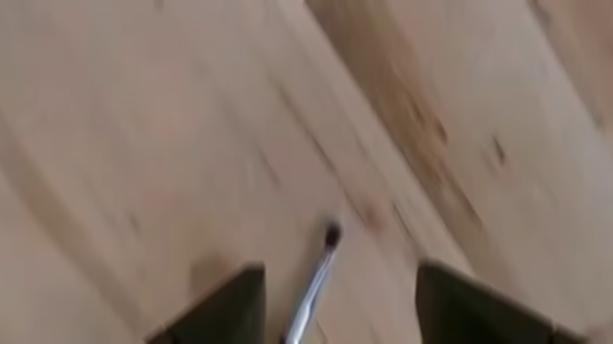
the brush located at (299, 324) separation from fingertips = 4.4 cm.
